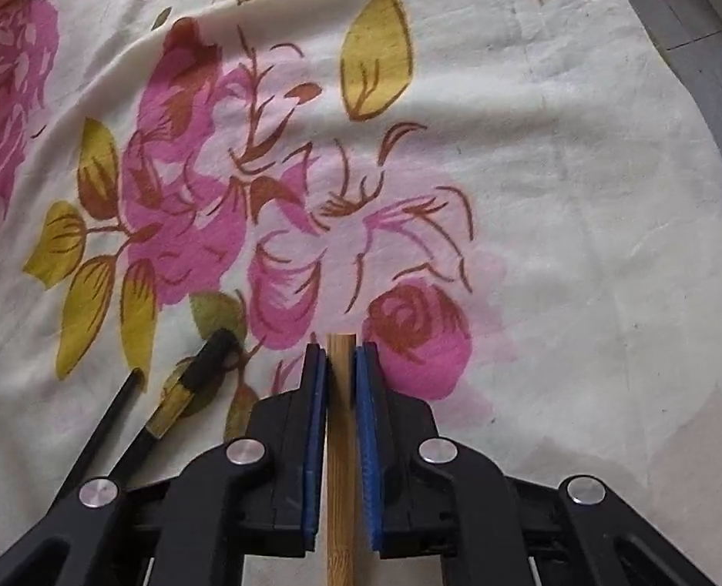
**Is the surface at (x=287, y=207) less than 8 cm from the camera?**
no

**At what distance from the camera does the surface at (x=44, y=378) appear, in centimeters?**
about 14.4 cm

**Please report the distance between the lens and the surface at (x=428, y=490). Report lengths in centimeters.**
about 7.6 cm

**Give the depth of the surface at (x=720, y=257) relative to the camera. Report lengths in centimeters.**
about 12.0 cm

**Say the depth of the surface at (x=479, y=75). Report lengths in centimeters.**
about 13.2 cm

**Work out how far the surface at (x=426, y=423) is from the camera's viewpoint. Report lengths in centimeters.**
about 9.3 cm

**Need depth of the surface at (x=256, y=229) from the camera. Report lengths in centimeters.**
about 13.8 cm

